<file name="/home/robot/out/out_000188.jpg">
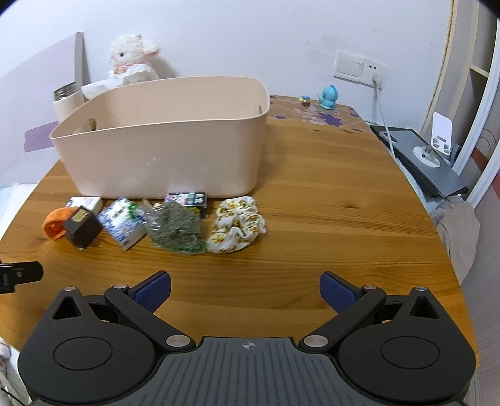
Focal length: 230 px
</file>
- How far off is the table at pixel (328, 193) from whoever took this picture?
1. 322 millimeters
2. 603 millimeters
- 1. 322 millimeters
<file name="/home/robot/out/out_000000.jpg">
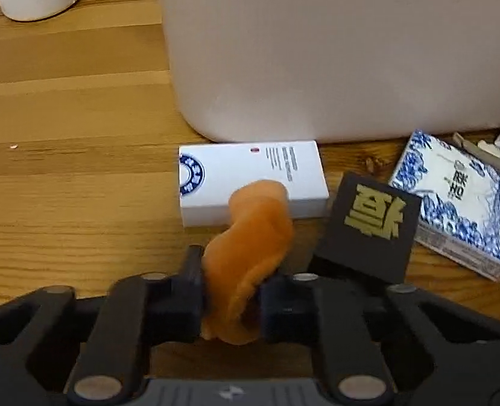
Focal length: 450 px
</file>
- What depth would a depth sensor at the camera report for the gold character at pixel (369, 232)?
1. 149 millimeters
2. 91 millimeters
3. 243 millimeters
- 1. 149 millimeters
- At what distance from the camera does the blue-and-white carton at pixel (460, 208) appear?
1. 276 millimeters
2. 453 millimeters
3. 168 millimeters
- 3. 168 millimeters
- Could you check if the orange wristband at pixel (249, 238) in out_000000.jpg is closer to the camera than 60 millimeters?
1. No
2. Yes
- 1. No
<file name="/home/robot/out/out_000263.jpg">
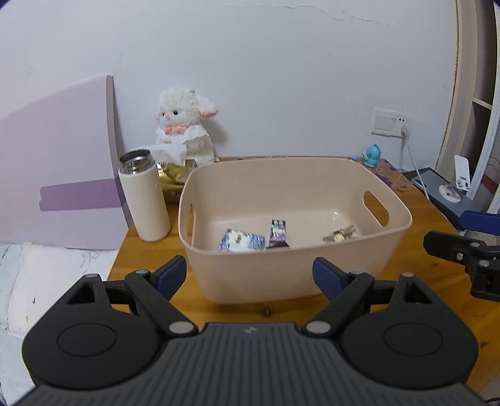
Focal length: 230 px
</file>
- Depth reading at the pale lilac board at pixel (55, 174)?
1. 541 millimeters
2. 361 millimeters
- 1. 541 millimeters
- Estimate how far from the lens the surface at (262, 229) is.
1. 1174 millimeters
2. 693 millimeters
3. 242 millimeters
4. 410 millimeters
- 4. 410 millimeters
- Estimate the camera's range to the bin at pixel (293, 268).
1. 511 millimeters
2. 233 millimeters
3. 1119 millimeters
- 2. 233 millimeters
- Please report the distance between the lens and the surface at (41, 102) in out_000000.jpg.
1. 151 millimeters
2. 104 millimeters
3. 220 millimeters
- 3. 220 millimeters
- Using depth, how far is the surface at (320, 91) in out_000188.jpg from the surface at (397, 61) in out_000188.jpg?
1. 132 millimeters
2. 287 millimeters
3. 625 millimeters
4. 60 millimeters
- 2. 287 millimeters
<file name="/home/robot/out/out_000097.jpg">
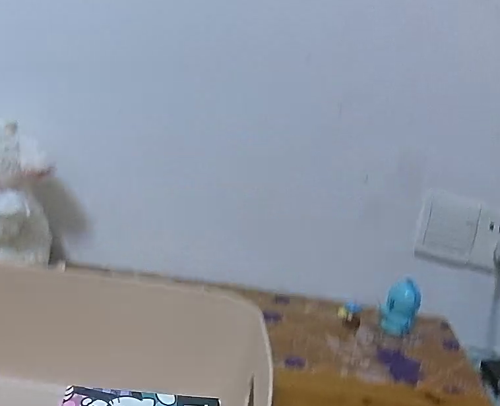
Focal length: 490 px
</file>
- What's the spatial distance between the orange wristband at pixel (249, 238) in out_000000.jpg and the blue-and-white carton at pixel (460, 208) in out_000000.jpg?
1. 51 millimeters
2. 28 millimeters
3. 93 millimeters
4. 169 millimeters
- 3. 93 millimeters
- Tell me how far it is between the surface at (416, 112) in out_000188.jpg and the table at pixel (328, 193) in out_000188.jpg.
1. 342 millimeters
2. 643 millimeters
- 2. 643 millimeters
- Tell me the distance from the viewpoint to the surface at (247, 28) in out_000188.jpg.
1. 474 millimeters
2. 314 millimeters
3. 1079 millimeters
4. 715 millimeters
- 1. 474 millimeters
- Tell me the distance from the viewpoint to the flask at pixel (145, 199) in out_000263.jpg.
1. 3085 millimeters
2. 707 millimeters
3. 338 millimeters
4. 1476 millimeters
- 3. 338 millimeters
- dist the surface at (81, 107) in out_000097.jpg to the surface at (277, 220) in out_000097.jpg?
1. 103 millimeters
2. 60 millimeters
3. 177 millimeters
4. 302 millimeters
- 4. 302 millimeters
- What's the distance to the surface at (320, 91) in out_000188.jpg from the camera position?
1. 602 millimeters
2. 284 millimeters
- 1. 602 millimeters
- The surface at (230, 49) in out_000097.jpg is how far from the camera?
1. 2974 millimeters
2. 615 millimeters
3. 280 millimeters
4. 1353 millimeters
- 2. 615 millimeters
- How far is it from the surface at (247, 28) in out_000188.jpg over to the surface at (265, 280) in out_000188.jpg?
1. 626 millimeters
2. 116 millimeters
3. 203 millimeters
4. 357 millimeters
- 1. 626 millimeters
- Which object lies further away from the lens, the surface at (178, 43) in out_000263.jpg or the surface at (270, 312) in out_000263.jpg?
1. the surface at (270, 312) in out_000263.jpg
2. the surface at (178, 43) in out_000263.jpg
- 2. the surface at (178, 43) in out_000263.jpg
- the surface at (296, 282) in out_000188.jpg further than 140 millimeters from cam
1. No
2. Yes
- 2. Yes
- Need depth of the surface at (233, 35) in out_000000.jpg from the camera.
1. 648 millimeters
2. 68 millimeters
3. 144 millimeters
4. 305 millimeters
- 3. 144 millimeters
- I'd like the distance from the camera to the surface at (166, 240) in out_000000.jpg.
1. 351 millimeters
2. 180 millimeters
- 2. 180 millimeters
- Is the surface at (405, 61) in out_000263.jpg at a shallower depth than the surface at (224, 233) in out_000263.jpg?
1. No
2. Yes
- 1. No
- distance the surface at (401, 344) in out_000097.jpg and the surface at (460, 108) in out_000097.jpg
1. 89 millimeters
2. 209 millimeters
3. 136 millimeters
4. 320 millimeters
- 4. 320 millimeters
